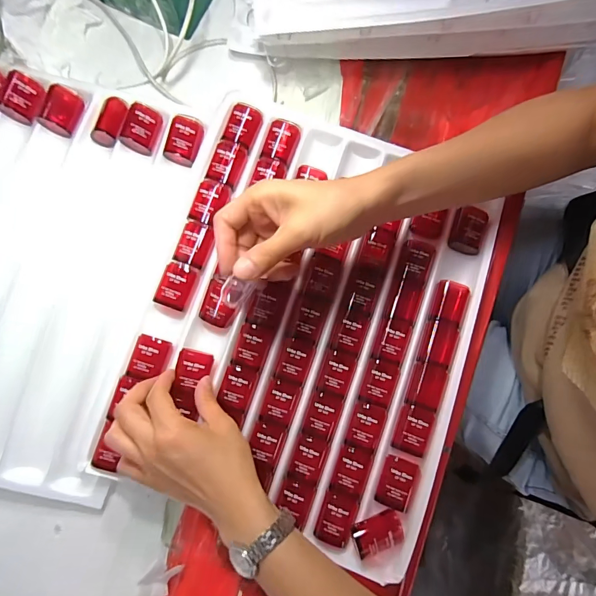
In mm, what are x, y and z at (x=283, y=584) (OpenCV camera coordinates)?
(-9, 192, 242)

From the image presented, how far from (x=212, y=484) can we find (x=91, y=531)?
0.172m

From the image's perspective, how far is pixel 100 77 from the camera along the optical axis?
1.418ft

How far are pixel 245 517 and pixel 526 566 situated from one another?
0.596 meters

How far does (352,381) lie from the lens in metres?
0.342

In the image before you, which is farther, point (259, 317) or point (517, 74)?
point (517, 74)

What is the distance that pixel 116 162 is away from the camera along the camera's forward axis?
42.5cm

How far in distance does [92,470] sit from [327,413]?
0.694ft

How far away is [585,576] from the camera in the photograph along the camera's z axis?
1.911 ft

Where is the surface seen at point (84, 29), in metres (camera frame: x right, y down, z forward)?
(-0.228, -0.287, 0.440)

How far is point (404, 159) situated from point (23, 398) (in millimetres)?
426

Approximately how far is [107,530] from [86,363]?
0.168 m

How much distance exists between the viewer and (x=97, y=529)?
352 millimetres

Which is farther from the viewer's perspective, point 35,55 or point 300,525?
point 35,55

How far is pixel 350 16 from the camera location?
356mm

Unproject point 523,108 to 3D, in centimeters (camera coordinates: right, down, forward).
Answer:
(18.3, -15.2, 30.6)

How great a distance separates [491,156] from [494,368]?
9.39 inches

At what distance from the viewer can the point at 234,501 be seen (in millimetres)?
269

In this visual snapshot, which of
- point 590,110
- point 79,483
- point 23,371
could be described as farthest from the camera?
point 23,371

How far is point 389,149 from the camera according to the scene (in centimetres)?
39.1

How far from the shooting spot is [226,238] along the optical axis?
292mm

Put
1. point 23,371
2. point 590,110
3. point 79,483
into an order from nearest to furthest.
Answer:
point 590,110
point 79,483
point 23,371
